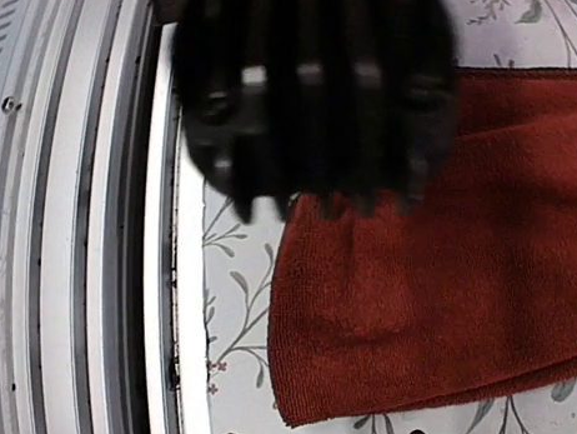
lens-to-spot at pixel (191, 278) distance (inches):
7.0
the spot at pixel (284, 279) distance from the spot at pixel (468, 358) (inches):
3.1
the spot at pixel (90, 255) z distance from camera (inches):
7.3
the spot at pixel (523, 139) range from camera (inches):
6.4
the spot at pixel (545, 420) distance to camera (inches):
5.6
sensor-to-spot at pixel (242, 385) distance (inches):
6.5
